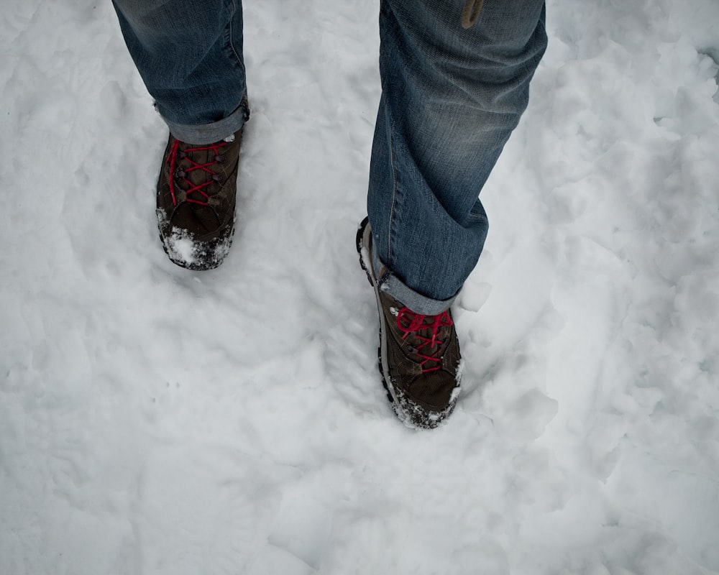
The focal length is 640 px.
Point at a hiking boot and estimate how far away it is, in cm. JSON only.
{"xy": [414, 353], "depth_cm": 81.0}
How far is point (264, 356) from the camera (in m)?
0.843
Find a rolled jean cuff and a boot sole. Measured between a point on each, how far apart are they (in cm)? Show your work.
Rolled jean cuff: at (212, 128), depth ≈ 81.2 cm
Boot sole: at (382, 366), depth ≈ 84.2 cm
Offset in the image plane ≈ 37.4 cm
Depth offset = 84.2 - 81.2 = 3.0 cm
Distance = √(offset in the image plane² + depth offset²) = √(37.4² + 3.0²) = 37.5 cm
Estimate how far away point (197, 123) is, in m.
0.797
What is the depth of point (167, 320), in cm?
84.1
